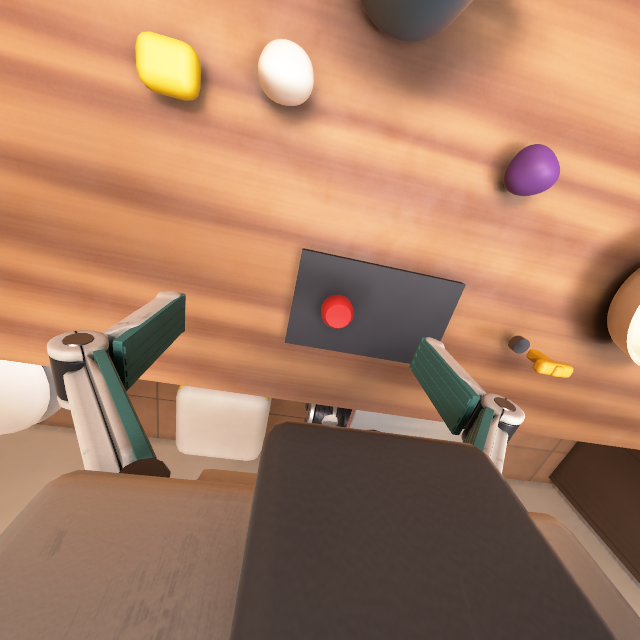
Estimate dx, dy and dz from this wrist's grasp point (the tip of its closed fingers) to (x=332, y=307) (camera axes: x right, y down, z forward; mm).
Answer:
(19, -19, 58)

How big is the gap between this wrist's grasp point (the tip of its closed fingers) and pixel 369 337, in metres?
0.111

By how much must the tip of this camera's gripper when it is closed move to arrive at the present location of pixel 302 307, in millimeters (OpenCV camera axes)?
(-8, -20, 79)

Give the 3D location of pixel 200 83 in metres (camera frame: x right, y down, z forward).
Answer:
(-0.079, -0.157, 0.183)

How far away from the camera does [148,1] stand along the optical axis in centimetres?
17.1

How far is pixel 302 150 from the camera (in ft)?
0.680

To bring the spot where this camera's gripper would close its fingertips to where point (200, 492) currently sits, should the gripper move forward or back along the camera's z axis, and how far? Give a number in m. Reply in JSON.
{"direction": "back", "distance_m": 0.127}

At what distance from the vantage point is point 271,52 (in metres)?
0.157

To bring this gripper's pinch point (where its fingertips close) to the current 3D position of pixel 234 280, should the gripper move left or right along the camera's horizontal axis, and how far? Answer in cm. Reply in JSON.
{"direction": "left", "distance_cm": 6.8}

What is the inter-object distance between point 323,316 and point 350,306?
2.5 cm

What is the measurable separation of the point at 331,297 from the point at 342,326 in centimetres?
2.7

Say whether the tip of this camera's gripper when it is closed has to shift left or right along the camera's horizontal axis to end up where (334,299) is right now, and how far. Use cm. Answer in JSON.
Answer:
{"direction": "right", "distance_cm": 2.1}

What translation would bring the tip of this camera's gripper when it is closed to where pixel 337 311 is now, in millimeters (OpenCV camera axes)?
(23, -15, 60)

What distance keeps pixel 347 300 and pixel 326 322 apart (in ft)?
0.086

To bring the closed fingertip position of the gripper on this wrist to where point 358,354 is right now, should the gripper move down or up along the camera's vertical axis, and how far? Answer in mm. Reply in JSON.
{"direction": "down", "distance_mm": 26}

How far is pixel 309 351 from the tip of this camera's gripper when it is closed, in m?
0.110

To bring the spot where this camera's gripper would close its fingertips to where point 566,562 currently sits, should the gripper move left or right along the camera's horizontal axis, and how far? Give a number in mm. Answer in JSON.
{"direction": "right", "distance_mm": 51}

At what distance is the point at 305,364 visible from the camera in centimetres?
28.6

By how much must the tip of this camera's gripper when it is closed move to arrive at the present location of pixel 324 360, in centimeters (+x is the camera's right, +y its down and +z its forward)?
(1.3, 3.4, 11.3)

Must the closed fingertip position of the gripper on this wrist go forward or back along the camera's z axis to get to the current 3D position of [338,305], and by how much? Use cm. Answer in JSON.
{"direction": "forward", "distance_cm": 5.8}
